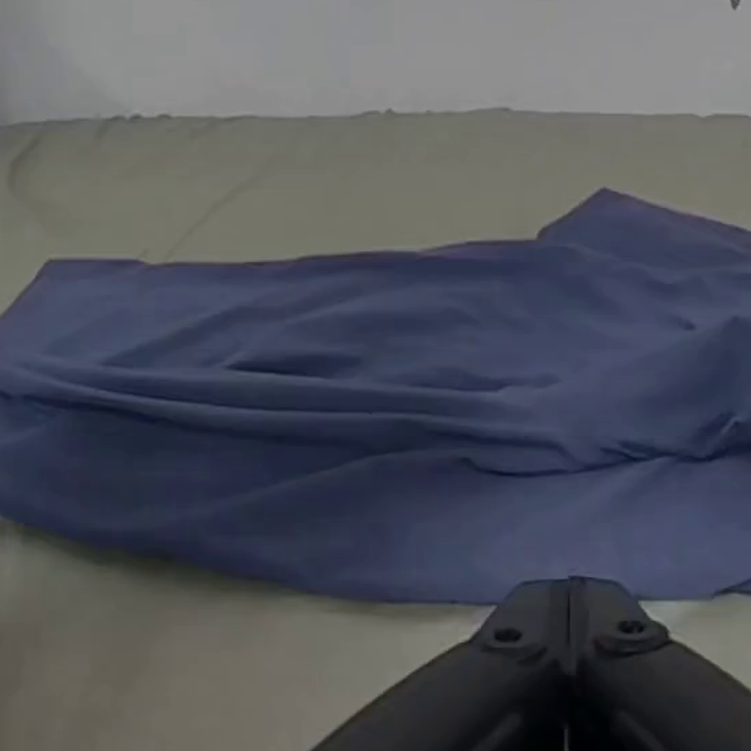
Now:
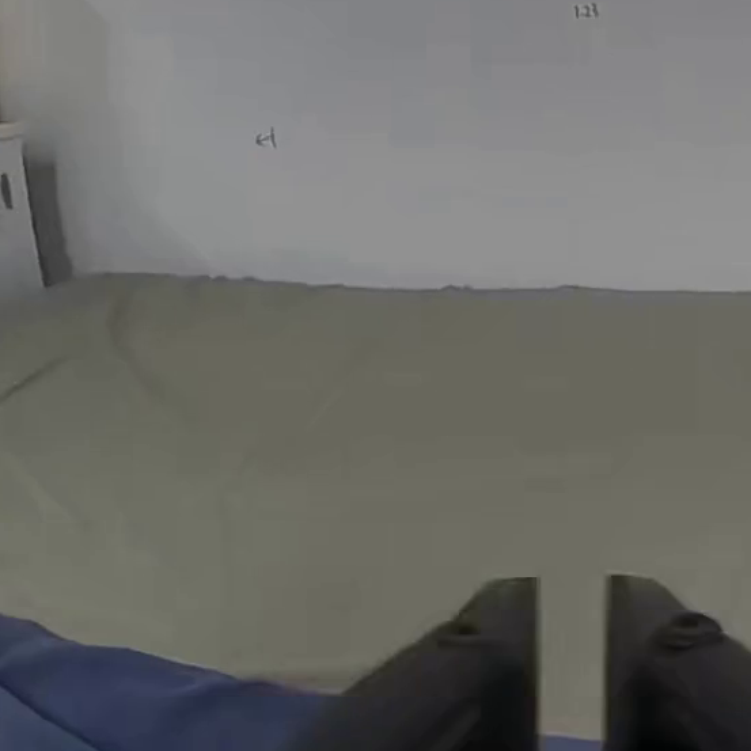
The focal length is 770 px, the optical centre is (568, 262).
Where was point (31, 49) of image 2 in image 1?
out of view
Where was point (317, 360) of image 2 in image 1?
[216, 181]
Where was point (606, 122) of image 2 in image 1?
out of view
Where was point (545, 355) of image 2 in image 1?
[461, 168]
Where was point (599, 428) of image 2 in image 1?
[509, 233]
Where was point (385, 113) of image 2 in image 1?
out of view
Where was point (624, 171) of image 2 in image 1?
out of view
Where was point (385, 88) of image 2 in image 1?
out of view
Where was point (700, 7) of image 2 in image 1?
out of view
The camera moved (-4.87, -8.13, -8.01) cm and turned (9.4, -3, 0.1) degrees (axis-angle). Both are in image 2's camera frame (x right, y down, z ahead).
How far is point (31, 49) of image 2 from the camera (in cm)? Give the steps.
Match in image 1: out of view, so can't triangulate
Estimated depth ≈ 151.5 cm
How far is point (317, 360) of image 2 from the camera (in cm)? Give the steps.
Match in image 1: (216, 181)
Lens distortion: too large to triangulate
Estimated depth ≈ 96.7 cm
